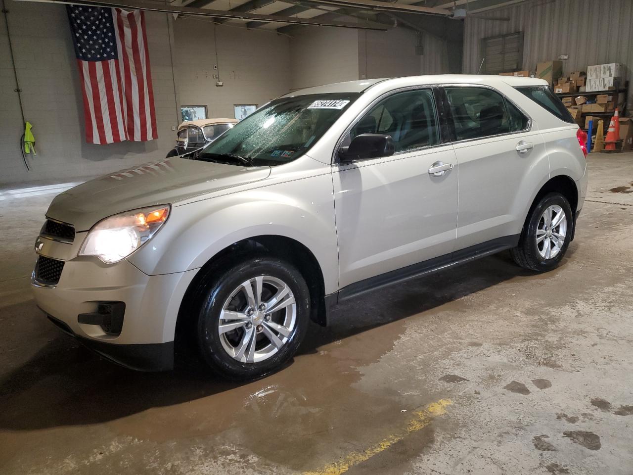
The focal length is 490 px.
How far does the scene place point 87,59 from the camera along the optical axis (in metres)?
12.8

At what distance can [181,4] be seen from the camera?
1589cm

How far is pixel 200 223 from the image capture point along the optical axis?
2.34 m

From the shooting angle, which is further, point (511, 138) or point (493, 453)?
point (511, 138)

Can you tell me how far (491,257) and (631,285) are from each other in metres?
1.17

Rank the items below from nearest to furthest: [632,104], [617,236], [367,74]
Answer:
[617,236], [632,104], [367,74]

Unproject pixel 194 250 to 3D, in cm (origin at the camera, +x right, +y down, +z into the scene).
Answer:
(-58, 6, 231)

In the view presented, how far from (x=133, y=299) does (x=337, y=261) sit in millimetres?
1122

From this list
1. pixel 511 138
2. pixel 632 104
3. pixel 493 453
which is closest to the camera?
pixel 493 453

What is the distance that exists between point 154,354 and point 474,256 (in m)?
2.28

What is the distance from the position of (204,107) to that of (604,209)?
607 inches

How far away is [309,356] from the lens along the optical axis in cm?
292

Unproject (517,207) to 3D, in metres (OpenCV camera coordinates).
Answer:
(1.50, -0.22, 3.65)

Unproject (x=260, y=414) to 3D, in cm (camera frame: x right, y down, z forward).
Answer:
(-27, 85, 235)

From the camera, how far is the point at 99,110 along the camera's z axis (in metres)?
13.3

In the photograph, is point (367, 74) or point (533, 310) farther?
point (367, 74)

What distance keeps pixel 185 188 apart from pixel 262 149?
2.40ft

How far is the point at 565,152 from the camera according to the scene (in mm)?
3879

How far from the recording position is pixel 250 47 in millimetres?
19453

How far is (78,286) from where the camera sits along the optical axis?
90.9 inches

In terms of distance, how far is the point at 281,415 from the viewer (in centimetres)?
233

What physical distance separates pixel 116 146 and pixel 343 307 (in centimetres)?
1239

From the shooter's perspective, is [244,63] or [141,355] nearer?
[141,355]
